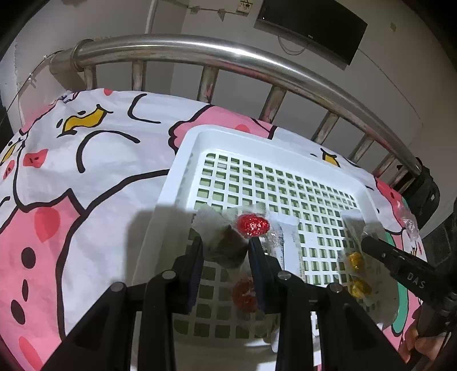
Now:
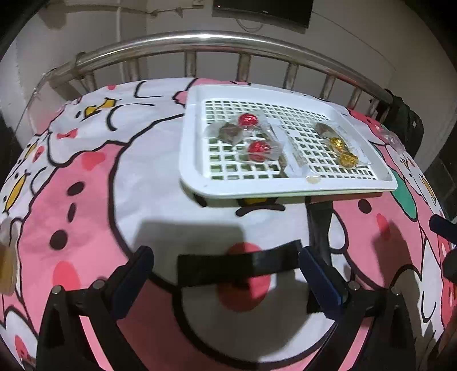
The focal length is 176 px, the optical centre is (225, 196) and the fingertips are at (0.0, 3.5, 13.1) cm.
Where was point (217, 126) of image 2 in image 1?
[206, 224]
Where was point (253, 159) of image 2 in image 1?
[237, 301]
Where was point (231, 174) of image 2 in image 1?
[200, 322]
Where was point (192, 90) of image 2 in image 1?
[193, 131]
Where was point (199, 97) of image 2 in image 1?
[200, 146]
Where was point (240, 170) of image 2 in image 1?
[214, 317]
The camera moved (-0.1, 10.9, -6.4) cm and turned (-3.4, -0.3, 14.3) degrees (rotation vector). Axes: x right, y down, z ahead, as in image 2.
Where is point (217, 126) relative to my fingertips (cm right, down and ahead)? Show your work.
Match in image 1: (206, 224)
Lens distortion: small
Without the rotation = (206, 224) rotated by (3.4, 0.3, -14.3) degrees = (213, 217)
Parallax in y = 217 - 126 = 91 px
Pixels from centre = 217 - 196 = 21 px
Depth = (focal length * move down - pixels from centre * move ahead) / parallax = (176 * 10.9 - 21 * (-6.4)) / 91 = (1918.4 - (-134.4)) / 91 = 2052.8 / 91 = 22.6 cm
Right of the camera ~ -1.1 cm
Down from the camera ~ -9.5 cm
From the fingertips = (right, down, depth) - fingertips = (-1.1, -9.5, 22.6) - (0.0, 3.5, 13.1) = (-1.1, -13.0, 9.5) cm
Would closing now pinch that exact spot? no
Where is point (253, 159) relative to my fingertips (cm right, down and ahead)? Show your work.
Match in image 1: (237, 301)
Lens distortion: too large to triangulate
Estimated depth ~ 18.5 cm
Right of the camera ~ 3.0 cm
Down from the camera ~ -4.1 cm
From the fingertips = (right, down, depth) - fingertips = (3.0, -4.1, 18.5) - (0.0, 3.5, 13.1) = (3.0, -7.6, 5.4) cm
Would closing now pinch that exact spot? no
